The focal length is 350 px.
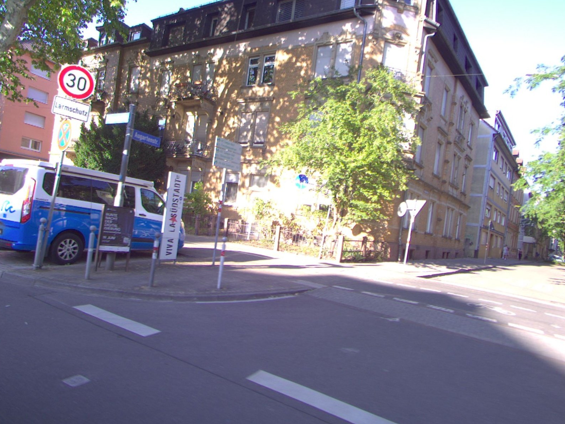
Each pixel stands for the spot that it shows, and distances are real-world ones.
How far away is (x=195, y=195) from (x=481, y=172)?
27.9m

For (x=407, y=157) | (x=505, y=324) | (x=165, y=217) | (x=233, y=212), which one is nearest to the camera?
(x=505, y=324)

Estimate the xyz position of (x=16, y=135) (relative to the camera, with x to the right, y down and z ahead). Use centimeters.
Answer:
(-3011, -832, 3923)

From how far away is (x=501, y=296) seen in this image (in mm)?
11016

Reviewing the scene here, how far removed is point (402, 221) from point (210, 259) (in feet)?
36.5

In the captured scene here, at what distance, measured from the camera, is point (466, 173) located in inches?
1113

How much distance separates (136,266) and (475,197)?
112ft

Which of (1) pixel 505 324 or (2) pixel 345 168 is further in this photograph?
(2) pixel 345 168

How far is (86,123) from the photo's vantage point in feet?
21.5

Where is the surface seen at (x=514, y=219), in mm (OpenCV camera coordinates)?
(34262, 1029, 52379)

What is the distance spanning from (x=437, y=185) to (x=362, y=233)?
27.4ft

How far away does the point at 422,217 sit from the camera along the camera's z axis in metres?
20.8

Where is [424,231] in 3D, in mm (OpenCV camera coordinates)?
(8485, 1136, 21161)

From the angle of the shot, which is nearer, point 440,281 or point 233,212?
point 440,281

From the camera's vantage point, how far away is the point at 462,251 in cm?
2876

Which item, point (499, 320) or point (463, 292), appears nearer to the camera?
point (499, 320)

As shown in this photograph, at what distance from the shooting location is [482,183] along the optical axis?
111 ft

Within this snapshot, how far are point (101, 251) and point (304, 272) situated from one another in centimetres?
572

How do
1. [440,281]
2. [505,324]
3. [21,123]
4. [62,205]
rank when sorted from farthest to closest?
1. [21,123]
2. [440,281]
3. [62,205]
4. [505,324]

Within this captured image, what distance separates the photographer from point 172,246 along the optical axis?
27.5 feet

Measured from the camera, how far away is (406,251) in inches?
757

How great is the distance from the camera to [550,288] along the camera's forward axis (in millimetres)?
16890

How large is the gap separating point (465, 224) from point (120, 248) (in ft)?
94.3
